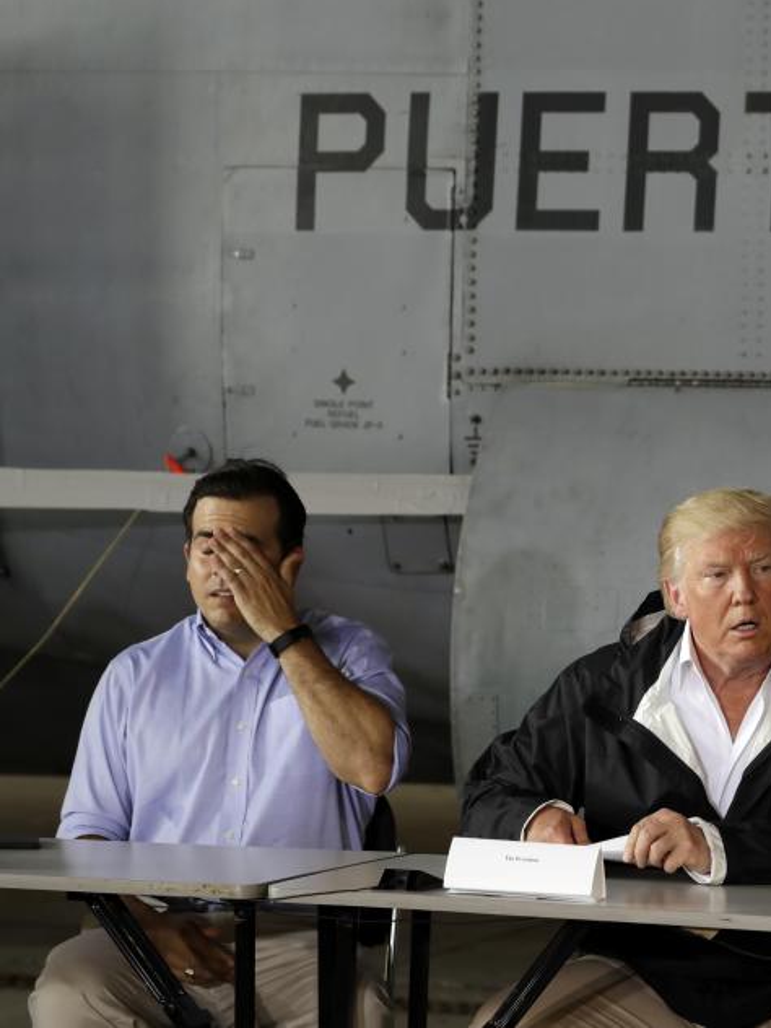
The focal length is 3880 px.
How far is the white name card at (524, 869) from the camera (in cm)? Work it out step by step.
Edge pixels: (445, 864), (605, 874)
True span ≈ 27.5 cm
Span in pixels = sqrt((605 - 445)^2 + (874 - 864)^2) = 160 px
Depth = focal length * true span / span in pixels = 3880 * 27.5 / 160 = 666.9 cm
